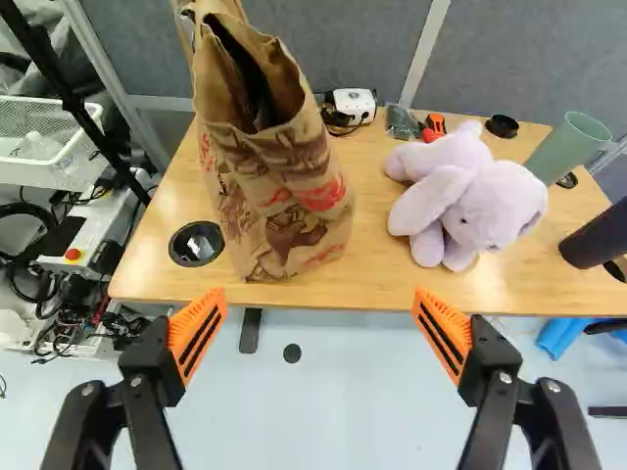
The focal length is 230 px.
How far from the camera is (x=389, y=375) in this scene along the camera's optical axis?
0.948 metres

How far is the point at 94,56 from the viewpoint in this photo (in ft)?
1.946

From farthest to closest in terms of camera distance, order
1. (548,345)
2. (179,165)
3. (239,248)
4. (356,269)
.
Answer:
(548,345), (179,165), (356,269), (239,248)

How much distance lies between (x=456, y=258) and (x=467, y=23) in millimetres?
604

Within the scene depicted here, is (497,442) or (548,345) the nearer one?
(497,442)

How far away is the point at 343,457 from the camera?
80.0 cm

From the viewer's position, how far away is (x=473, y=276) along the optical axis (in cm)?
42.4

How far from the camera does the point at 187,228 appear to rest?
16.66 inches

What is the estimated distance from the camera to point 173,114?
79.6 centimetres

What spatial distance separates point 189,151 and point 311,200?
0.440m

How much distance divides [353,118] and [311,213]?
1.471 feet

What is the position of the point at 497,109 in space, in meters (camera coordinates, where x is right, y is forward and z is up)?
(0.555, 0.731, 0.429)

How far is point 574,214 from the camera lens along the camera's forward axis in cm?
53.2

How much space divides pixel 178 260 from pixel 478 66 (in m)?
0.886

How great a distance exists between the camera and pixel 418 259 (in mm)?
415

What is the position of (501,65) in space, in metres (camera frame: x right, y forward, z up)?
(0.497, 0.632, 0.497)

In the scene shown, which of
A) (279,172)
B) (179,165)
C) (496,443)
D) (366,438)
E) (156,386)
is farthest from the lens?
(366,438)

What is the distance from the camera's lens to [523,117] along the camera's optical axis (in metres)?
0.748

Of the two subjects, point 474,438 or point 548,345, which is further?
point 548,345

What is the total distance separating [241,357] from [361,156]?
2.831ft

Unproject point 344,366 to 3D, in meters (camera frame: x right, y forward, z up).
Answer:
(0.092, 0.950, -0.494)

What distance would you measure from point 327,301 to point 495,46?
78.8 centimetres

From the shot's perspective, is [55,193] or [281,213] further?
[55,193]
